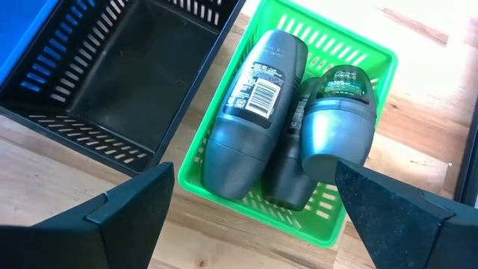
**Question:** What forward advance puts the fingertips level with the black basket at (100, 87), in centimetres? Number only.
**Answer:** 11.7

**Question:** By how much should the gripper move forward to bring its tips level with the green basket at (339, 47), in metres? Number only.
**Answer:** 0.112

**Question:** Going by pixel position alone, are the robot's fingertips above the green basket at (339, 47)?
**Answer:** No.

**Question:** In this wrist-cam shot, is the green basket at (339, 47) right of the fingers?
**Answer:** Yes.

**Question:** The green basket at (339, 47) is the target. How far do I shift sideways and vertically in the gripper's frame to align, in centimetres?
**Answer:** right by 7.1, up by 5.3

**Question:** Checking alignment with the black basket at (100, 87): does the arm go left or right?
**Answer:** left

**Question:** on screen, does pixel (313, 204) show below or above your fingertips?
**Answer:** Below.

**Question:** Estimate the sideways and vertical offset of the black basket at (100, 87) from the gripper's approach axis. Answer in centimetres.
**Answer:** left by 13.2, up by 2.1

